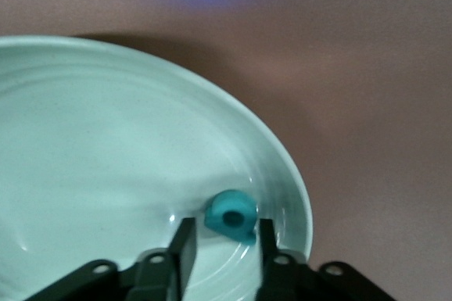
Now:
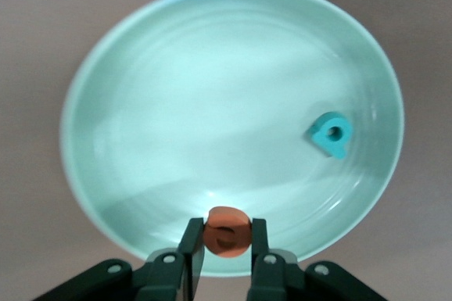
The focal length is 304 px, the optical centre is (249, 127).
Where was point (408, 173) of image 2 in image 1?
hidden
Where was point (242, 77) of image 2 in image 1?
[107, 144]
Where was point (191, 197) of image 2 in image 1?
[52, 273]
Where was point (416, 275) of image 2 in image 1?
out of view
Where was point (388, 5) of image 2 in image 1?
[306, 74]
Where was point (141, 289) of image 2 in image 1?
on the gripper
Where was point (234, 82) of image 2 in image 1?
[98, 149]
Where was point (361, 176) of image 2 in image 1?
hidden
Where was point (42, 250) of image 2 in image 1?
out of view
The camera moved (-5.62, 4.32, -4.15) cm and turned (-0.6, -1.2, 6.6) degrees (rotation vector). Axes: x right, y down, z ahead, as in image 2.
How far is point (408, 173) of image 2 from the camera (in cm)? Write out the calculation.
In image 1: hidden, so can't triangulate
Depth by eye ≈ 23.6 cm
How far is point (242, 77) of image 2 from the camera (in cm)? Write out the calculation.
In image 1: (107, 144)
Lens distortion: small
With the camera's turn undone = (107, 144) rotated by (0.6, 1.2, -6.6) degrees = (117, 156)
Shift in x = 117 − 242 = -125 px
Pixels from centre = 117 − 249 = -132 px
Depth = (focal length × move right − pixels from centre × move ahead) ÷ shift = (304 × (-5.62) − (-132) × (-4.15)) ÷ (-125) = (-1708.48 − 547.8) ÷ (-125) = -2256.28 ÷ (-125) = 18.1 cm
